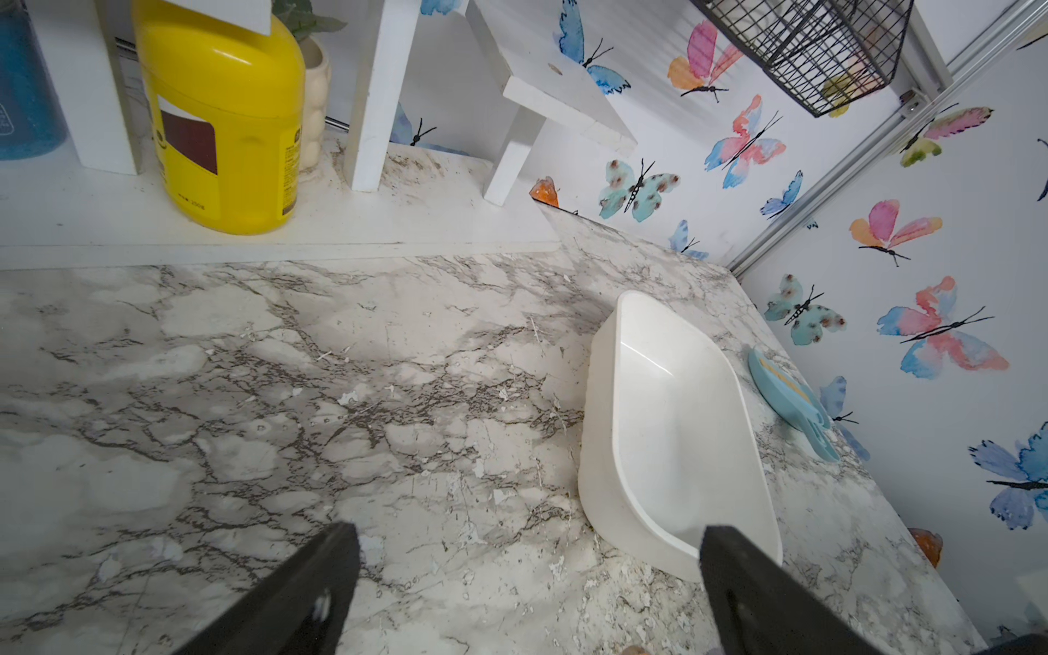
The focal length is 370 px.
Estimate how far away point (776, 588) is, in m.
0.071
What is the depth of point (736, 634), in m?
0.081
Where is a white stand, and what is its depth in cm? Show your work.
Position in the image: (391, 33)
Opposite edges: (355, 89), (398, 97)
Size in the image = sqrt((398 - 355)^2 + (97 - 89)^2) = 44 px
Actual size: about 3.2 cm
Depth = focal length * actual size / size in the image = 370 * 3.2 / 44 = 26.9 cm
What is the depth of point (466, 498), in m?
0.245
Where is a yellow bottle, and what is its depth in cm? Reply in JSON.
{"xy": [224, 76], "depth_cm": 18.0}
